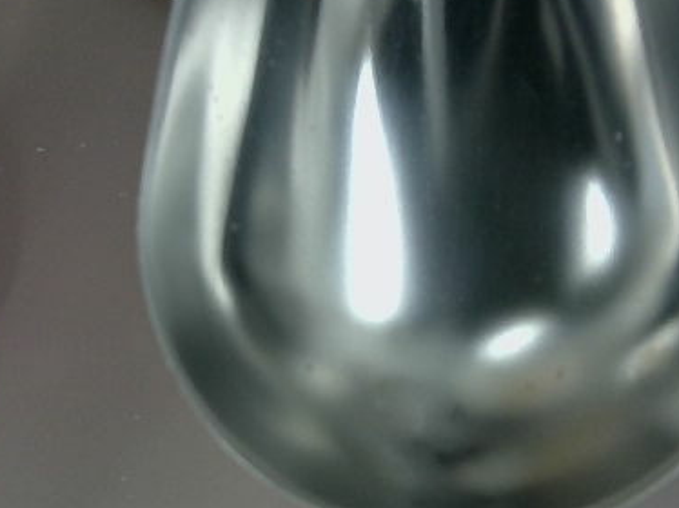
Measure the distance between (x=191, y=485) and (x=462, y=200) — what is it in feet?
1.03

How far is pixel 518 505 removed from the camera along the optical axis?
0.12 meters

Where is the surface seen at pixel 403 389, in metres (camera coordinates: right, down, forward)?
(0.010, 0.021, 0.132)

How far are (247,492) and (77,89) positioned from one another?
0.673 feet

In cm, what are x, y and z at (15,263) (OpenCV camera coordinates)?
(-13.9, 0.5, 36.8)

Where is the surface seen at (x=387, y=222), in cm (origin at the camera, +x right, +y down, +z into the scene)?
(0.8, -0.5, 13.7)

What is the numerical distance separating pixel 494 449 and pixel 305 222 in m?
0.05

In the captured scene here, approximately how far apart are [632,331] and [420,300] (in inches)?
1.67

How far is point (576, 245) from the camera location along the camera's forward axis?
14.3 cm

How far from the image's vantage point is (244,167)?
14.0 cm

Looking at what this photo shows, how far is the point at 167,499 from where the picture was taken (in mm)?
418

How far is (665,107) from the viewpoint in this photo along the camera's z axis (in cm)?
17.4

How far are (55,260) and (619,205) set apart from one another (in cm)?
27.6

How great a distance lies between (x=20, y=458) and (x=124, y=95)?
195mm

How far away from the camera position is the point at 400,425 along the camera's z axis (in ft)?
0.43

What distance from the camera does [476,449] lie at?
0.13 m

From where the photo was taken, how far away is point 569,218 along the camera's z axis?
144 millimetres

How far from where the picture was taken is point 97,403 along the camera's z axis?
1.302ft
